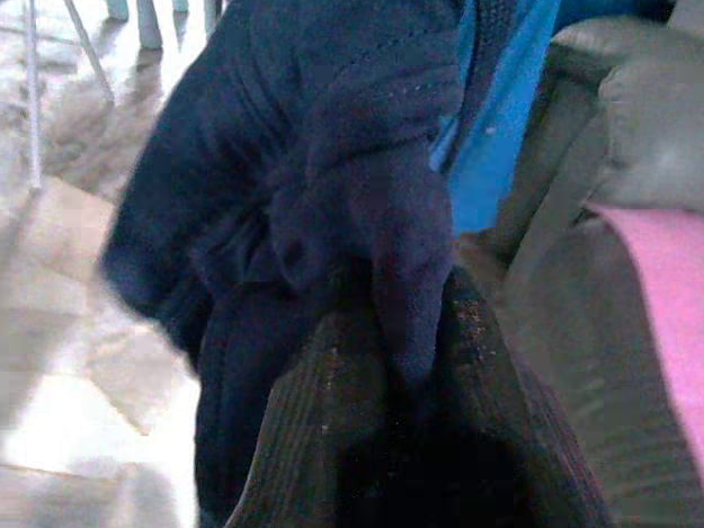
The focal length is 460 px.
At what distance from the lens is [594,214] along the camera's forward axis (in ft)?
2.04

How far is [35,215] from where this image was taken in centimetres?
101.5

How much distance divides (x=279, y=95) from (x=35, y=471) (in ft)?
2.81

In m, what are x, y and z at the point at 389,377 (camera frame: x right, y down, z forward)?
(0.005, 0.016, 0.065)

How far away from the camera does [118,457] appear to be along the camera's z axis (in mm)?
742

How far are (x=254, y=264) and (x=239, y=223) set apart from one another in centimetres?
1.2

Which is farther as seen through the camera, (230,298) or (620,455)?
(620,455)

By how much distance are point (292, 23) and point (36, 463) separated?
2.865 feet

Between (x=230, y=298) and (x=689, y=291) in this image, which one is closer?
(x=230, y=298)

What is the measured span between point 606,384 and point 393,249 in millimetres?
581

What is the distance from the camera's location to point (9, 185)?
3.475ft

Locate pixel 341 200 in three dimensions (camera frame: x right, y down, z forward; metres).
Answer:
(-0.002, -0.011, 0.078)

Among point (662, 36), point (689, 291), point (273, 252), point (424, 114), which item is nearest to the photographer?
point (424, 114)

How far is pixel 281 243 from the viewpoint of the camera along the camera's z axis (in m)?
0.10

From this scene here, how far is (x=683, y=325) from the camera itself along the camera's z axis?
1.597 ft

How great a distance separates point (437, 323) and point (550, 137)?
90.3 centimetres

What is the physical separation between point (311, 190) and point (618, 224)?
0.59 meters

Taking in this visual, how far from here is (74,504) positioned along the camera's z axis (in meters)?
0.69

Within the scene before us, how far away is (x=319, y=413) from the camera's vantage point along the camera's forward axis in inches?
2.23

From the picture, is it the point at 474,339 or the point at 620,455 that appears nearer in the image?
the point at 474,339

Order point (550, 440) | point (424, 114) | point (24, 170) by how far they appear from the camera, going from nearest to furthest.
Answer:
point (550, 440) < point (424, 114) < point (24, 170)

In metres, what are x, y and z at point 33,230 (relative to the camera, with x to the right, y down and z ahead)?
(-0.694, -0.074, 0.991)

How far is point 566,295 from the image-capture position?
0.64 metres
